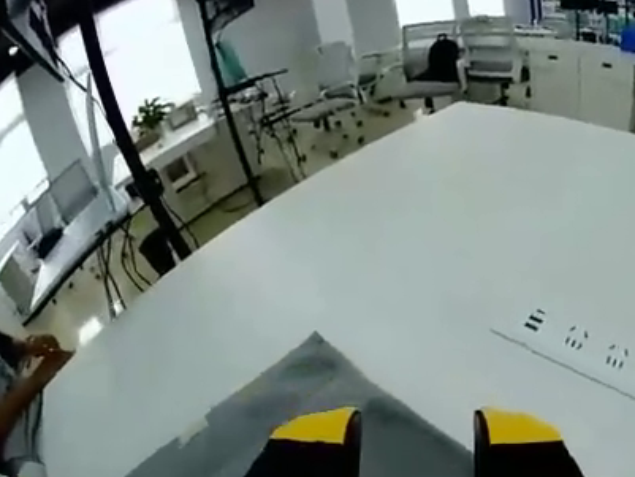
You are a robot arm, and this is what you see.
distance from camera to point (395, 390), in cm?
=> approx. 24.8 centimetres
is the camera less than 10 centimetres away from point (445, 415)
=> no
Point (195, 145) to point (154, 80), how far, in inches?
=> approx. 99.3 inches
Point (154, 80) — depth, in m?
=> approx. 3.458 metres
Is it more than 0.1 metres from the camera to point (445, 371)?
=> yes
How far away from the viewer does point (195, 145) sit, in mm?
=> approx. 1847 millimetres
